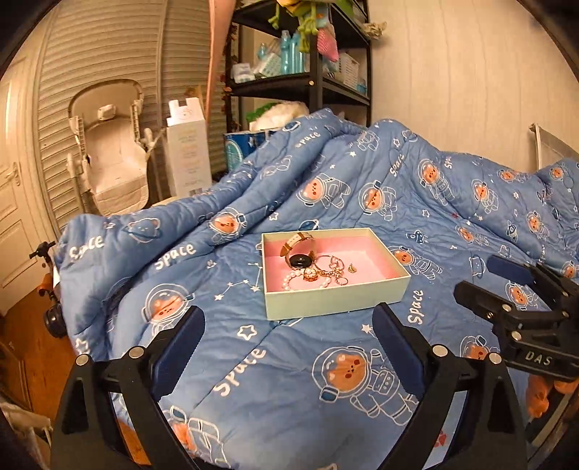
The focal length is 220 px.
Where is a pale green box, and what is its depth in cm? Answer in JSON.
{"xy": [337, 300], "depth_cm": 26.6}
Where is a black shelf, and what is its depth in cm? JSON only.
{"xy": [315, 83], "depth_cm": 63.1}
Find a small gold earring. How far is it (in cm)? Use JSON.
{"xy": [352, 268], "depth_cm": 36.1}
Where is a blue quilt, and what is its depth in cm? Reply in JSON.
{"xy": [253, 362], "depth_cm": 21.2}
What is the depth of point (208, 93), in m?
0.612
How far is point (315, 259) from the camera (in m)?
0.375
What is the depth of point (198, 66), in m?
1.154
